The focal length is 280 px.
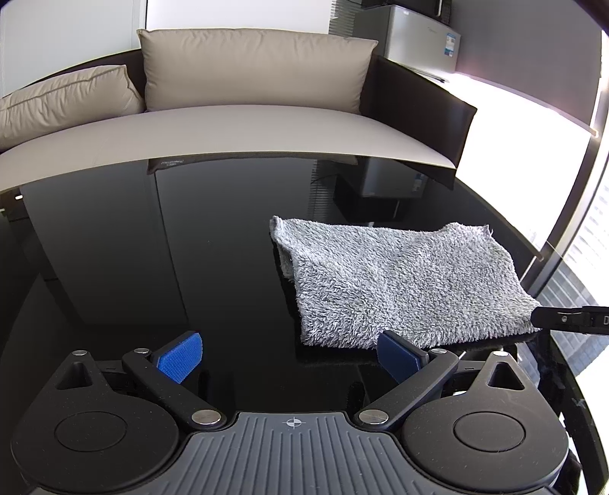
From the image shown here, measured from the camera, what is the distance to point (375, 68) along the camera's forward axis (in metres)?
1.04

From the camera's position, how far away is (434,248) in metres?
0.27

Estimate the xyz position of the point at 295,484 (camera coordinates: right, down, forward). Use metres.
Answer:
(0.000, 0.039, 0.041)

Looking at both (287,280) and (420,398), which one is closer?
(420,398)

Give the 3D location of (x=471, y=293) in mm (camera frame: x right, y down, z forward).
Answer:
(165, 23, 229)

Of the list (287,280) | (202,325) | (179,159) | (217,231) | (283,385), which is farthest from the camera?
(179,159)

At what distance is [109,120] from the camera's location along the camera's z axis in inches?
31.35

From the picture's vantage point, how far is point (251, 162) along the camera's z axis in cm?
41.8

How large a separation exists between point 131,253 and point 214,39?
1024 millimetres

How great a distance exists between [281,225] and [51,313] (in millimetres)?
235

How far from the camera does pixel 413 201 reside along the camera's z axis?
1.214ft

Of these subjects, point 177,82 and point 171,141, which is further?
point 177,82

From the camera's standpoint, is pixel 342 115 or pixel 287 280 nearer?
pixel 287 280

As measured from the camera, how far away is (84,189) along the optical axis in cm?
34.1

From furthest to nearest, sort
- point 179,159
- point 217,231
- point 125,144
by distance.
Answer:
point 125,144 → point 179,159 → point 217,231

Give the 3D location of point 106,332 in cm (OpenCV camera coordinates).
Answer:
(-14.2, 4.8, 17.8)

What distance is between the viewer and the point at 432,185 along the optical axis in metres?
0.43

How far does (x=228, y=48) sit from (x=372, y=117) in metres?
0.71

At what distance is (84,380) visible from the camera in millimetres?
75

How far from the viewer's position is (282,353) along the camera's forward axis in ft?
0.60

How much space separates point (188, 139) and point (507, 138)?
137.4cm

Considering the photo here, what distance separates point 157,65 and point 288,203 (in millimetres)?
996

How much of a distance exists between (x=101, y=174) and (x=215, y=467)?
49.2 cm
